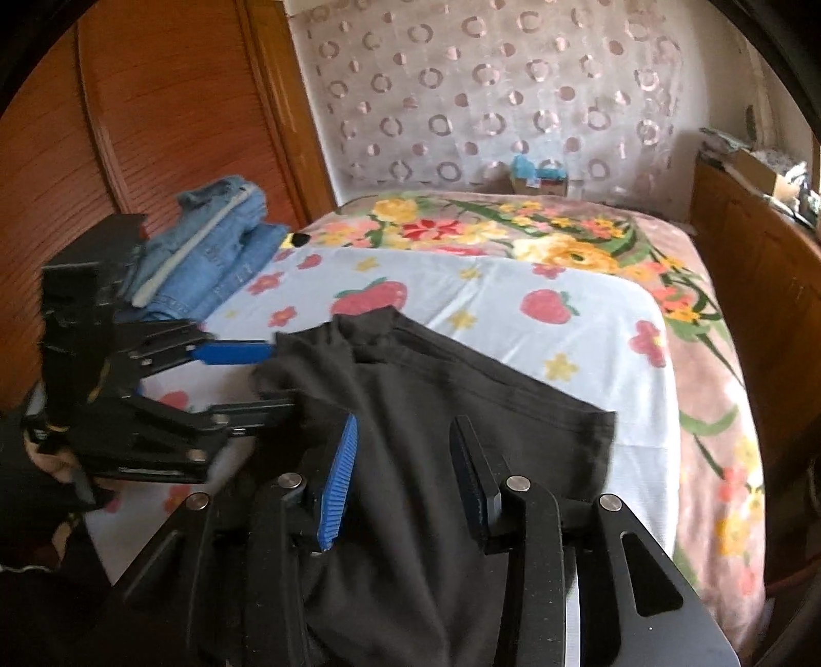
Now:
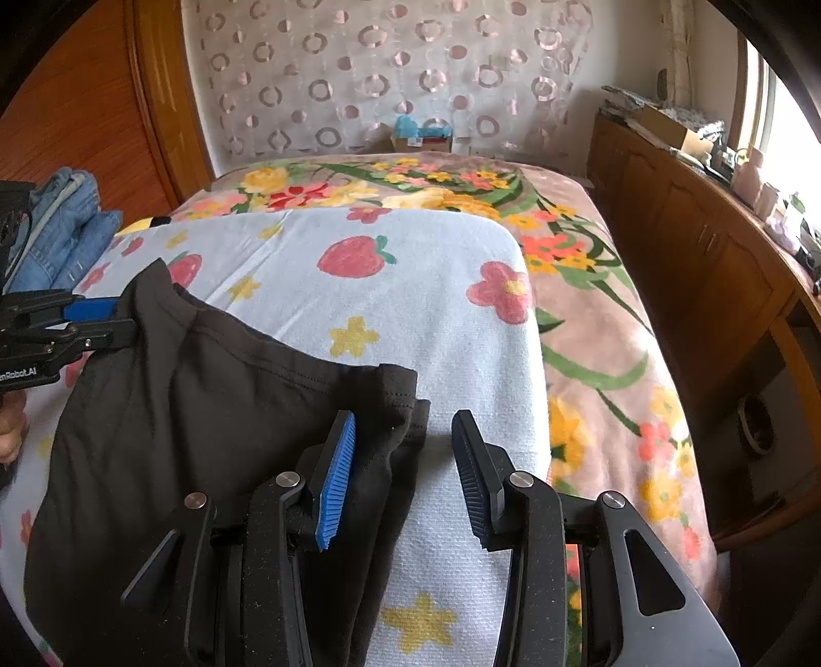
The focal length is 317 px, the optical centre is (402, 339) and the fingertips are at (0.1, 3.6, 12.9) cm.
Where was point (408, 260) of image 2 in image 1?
[587, 314]
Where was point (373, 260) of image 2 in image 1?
[562, 311]
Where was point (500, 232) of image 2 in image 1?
[643, 296]
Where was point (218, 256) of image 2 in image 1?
[423, 287]
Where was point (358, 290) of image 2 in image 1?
[557, 333]
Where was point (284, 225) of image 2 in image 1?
[481, 270]
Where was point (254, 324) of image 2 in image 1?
[481, 350]
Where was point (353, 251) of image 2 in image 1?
[545, 301]
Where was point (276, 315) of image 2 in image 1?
[497, 345]
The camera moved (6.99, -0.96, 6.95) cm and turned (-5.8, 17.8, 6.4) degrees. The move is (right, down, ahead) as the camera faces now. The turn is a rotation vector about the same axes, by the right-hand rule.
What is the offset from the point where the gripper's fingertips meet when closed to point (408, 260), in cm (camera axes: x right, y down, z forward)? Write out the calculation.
In image 1: (587, 314)
Lens distortion: too large to triangulate
Depth by eye: about 19.7 cm
Right of the camera = (x - centre x) * depth / focal length = (408 - 402) * 19.7 / 317 = 0.4 cm
Down from the camera = (y - centre y) * depth / focal length = (260 - 339) * 19.7 / 317 = -4.9 cm
From the fingertips = (right, down, depth) - fingertips = (0.4, -4.9, 19.7) - (0.1, 3.6, 12.9) = (0.3, -8.5, 6.8) cm
Is that point where the fingertips would close? no
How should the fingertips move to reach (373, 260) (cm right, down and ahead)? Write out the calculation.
In image 1: (562, 311)
Lens distortion: too large to triangulate
Depth by eye: about 19.9 cm
Right of the camera: about -1.9 cm
Down from the camera: about -5.1 cm
From the fingertips = (right, down, depth) - fingertips = (-1.9, -5.1, 19.9) - (0.1, 3.6, 12.9) = (-2.0, -8.7, 7.0) cm
Is that point where the fingertips would close? no
